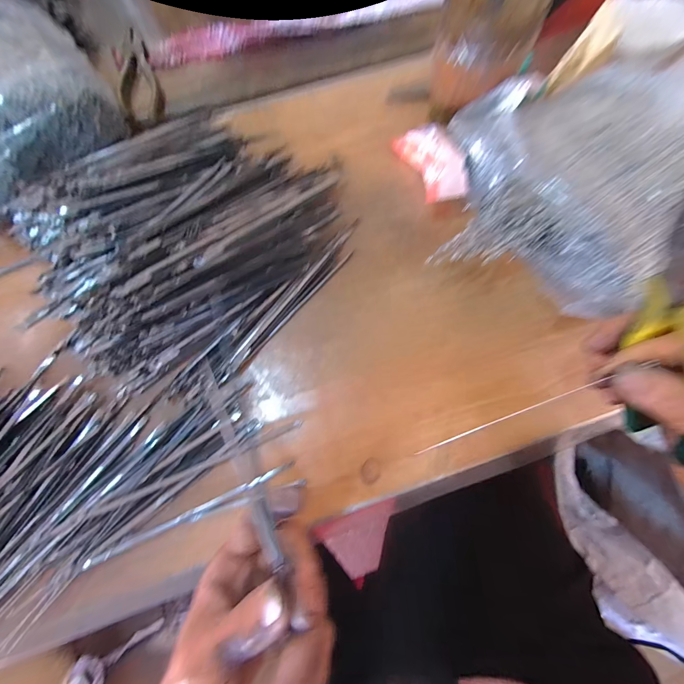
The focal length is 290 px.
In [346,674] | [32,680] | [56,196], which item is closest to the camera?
[56,196]

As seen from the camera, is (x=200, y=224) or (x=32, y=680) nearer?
(x=200, y=224)

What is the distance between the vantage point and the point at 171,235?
0.249 m

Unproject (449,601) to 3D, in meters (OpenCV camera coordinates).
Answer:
(0.126, 0.303, 0.342)

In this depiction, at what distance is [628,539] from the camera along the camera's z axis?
386 millimetres

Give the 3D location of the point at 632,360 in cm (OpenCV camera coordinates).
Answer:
(16.2, 1.0, 16.3)

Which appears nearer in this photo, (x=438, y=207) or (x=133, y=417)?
(x=133, y=417)

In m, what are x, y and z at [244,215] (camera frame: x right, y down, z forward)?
(-0.091, -0.118, 0.274)

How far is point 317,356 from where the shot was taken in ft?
0.932

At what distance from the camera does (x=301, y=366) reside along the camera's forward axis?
0.281m

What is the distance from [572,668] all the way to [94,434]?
0.502 m

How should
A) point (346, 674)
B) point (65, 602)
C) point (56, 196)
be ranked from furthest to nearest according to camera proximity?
point (346, 674) > point (56, 196) > point (65, 602)

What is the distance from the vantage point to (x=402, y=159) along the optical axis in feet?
1.100

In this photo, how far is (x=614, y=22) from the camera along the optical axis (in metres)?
0.311

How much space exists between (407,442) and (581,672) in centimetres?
28.1

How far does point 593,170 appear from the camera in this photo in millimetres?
249

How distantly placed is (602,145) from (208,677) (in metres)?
0.458

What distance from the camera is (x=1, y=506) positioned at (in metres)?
0.243

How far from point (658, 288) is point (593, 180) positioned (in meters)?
0.148

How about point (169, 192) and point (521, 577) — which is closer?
point (169, 192)

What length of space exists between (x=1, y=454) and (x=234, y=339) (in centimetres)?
21.9

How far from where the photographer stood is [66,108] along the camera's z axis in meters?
0.295

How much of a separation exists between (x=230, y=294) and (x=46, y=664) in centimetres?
89.8
